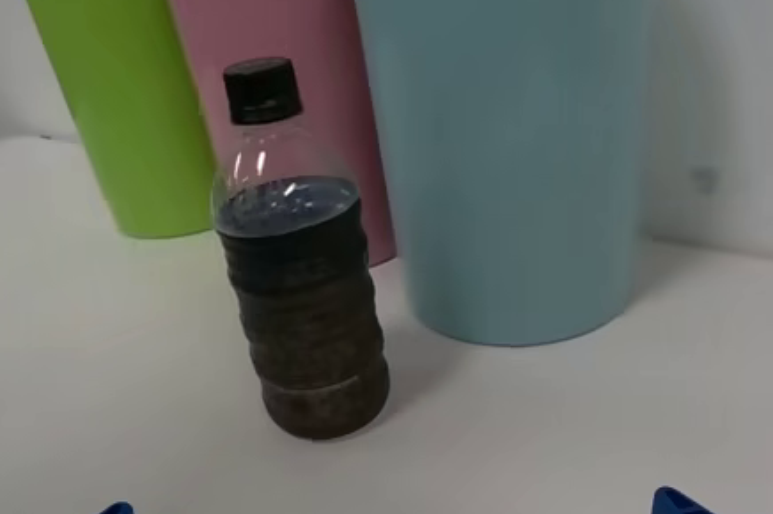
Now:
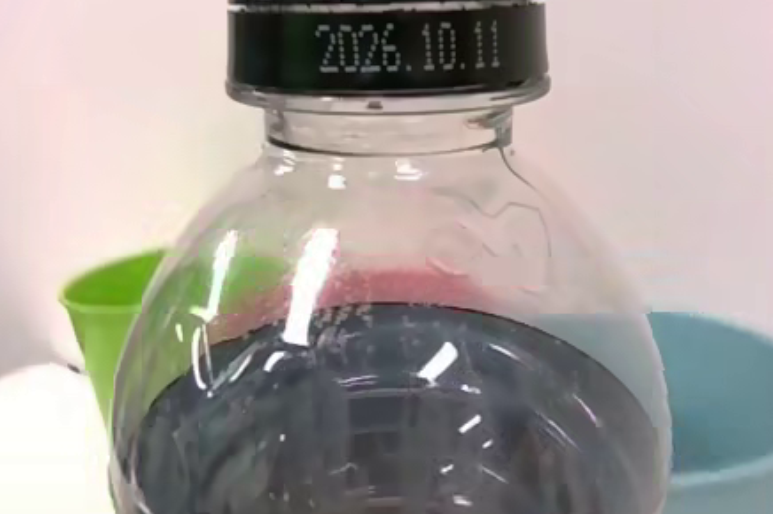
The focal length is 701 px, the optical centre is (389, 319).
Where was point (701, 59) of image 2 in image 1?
out of view
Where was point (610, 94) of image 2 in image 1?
out of view
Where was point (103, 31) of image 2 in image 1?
out of view
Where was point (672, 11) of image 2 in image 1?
out of view
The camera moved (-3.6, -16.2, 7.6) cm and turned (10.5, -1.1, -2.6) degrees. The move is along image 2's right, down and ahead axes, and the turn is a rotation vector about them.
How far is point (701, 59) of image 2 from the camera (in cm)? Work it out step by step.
Match in image 1: out of view, so can't triangulate
Estimated depth ≈ 33.3 cm
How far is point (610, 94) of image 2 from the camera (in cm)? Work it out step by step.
Match in image 1: out of view, so can't triangulate
Estimated depth ≈ 36.5 cm
